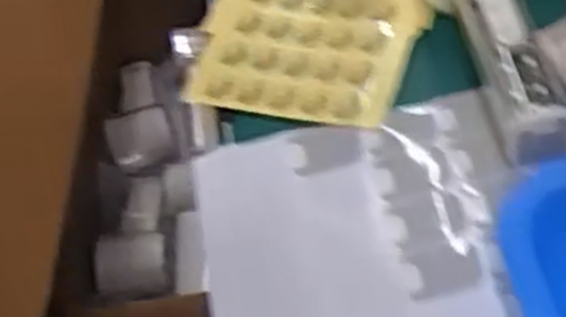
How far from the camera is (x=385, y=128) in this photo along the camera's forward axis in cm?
49.9

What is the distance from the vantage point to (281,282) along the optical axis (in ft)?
1.510

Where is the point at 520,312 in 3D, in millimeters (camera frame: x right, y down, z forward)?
(99, 65, 426)

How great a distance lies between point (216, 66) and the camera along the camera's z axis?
541 millimetres

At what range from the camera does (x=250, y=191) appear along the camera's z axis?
490 millimetres

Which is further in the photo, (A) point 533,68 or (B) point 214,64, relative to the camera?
(B) point 214,64

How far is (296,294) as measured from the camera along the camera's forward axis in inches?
17.94

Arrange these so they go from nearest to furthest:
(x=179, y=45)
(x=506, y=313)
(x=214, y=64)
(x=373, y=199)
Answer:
(x=506, y=313)
(x=373, y=199)
(x=214, y=64)
(x=179, y=45)

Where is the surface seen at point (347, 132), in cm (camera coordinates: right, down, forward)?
(3.1, -1.2, 50.0)

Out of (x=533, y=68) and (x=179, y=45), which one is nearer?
(x=533, y=68)

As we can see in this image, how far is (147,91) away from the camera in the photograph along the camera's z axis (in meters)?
1.163

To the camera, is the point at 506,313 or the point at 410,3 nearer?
the point at 506,313

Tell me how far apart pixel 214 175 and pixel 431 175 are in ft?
0.339

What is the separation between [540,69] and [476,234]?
0.083 metres

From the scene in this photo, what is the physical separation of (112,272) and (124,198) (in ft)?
0.434

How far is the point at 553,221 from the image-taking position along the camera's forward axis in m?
0.426

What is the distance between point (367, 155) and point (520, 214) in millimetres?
93

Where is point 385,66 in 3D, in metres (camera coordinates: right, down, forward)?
(0.052, -0.047, 0.519)

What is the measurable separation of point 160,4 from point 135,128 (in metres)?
0.172

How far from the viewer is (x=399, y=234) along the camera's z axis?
1.522 feet

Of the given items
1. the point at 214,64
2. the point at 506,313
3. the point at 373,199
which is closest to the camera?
the point at 506,313

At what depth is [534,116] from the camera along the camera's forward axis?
1.451ft

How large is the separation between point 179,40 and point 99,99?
12.2 cm
